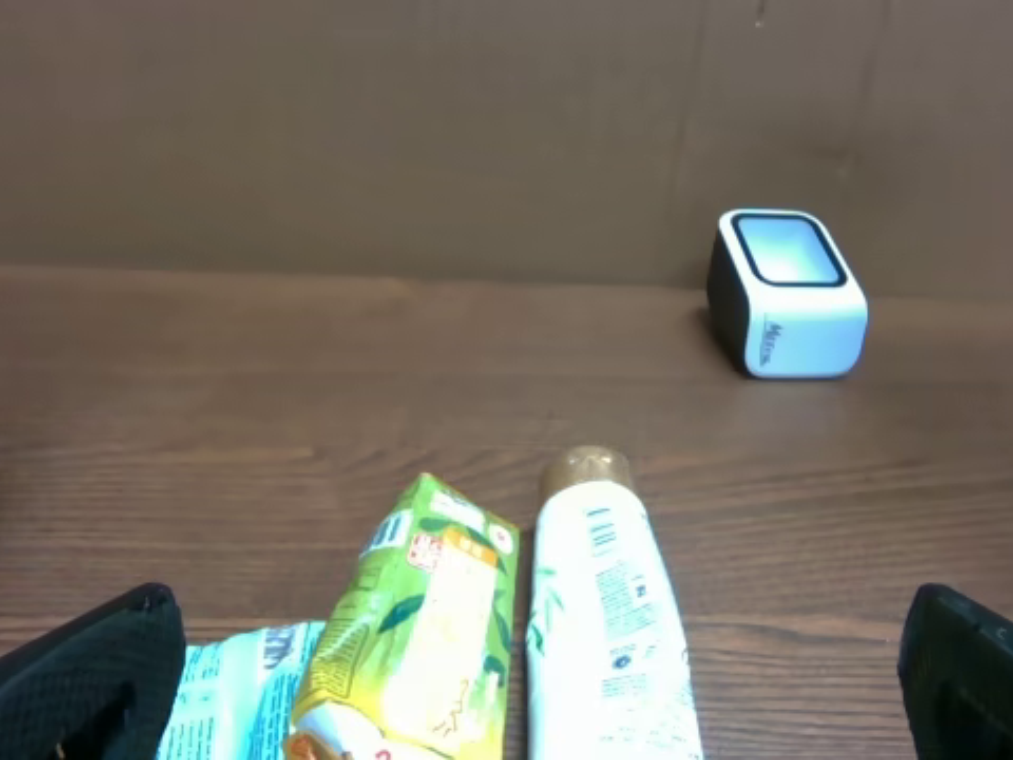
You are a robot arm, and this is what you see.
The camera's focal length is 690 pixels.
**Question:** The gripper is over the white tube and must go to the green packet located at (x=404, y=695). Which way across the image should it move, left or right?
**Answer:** left

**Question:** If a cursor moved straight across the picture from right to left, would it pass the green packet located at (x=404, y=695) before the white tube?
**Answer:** no

